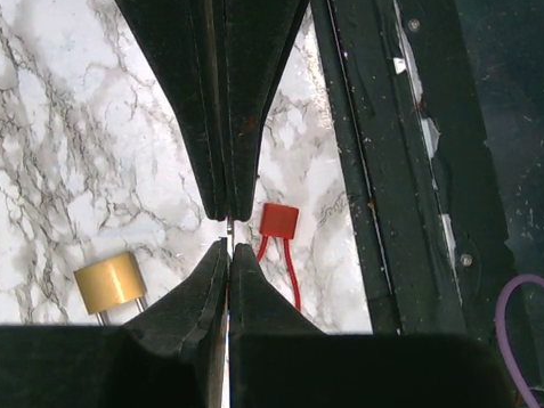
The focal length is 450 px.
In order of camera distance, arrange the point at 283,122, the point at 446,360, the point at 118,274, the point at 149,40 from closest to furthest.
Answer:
the point at 446,360 → the point at 149,40 → the point at 118,274 → the point at 283,122

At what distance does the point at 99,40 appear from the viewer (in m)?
0.44

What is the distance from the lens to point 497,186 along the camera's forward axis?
0.45 meters

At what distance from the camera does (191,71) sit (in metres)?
0.09

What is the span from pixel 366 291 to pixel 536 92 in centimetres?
26.4

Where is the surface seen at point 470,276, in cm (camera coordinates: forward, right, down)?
(45.0, 19.6, 7.2)

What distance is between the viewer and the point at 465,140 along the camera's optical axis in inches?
17.85

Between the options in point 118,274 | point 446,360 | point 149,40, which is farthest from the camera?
point 118,274

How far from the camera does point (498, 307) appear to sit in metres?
0.45

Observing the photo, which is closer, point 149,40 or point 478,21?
point 149,40

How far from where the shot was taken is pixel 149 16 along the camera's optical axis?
8.1 cm

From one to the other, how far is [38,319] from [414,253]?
0.38m

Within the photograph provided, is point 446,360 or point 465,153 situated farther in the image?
point 465,153

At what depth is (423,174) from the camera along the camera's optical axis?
452 millimetres

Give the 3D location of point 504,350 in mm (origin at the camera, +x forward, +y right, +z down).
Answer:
(404, 206, 130)

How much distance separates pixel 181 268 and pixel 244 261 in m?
0.33

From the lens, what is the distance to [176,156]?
439 mm

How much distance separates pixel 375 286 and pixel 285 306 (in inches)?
14.89

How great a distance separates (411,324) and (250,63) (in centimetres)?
41.3

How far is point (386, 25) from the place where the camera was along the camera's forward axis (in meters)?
0.45

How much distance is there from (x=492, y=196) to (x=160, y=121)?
33.9 centimetres

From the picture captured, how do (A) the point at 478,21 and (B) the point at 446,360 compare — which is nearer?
(B) the point at 446,360

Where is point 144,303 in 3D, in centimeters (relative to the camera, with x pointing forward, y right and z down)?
(43.4, -12.6, 9.8)
